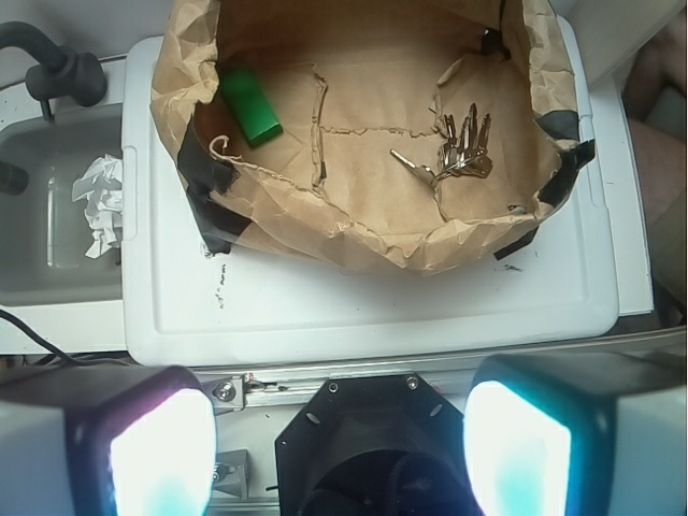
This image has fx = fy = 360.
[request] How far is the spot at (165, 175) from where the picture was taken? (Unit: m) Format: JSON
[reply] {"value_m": 0.307}
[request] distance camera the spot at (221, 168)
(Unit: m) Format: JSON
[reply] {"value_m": 0.172}
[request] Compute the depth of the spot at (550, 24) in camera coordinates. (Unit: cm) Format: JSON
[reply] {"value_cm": 18.9}
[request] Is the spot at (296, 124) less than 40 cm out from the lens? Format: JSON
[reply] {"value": true}
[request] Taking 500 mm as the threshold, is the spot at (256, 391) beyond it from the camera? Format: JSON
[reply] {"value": false}
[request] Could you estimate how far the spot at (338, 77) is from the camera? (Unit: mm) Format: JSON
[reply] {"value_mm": 308}
